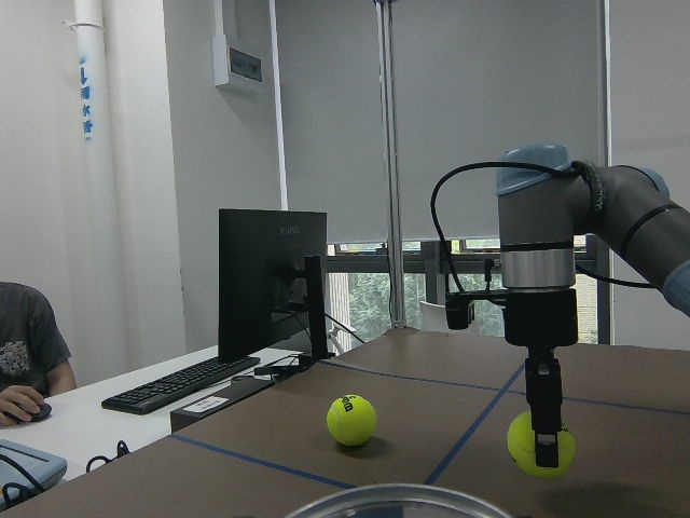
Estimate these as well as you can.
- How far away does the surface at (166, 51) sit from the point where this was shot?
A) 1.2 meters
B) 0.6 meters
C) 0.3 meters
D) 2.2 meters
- D
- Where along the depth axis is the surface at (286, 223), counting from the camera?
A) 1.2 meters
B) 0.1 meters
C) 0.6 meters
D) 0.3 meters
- A
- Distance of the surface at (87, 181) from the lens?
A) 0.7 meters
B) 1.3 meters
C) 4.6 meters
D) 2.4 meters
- D
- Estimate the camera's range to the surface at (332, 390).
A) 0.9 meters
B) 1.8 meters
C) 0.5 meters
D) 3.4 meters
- A
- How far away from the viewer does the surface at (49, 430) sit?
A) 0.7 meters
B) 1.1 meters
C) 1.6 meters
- B
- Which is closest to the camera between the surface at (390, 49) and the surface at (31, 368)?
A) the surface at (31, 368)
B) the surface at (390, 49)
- B
